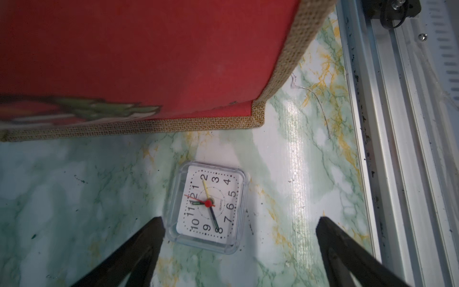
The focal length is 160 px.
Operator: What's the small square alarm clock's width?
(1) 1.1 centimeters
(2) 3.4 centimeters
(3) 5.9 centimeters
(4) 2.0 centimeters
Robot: 3
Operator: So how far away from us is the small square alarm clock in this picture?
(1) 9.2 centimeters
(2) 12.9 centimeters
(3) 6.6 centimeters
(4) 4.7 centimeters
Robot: 2
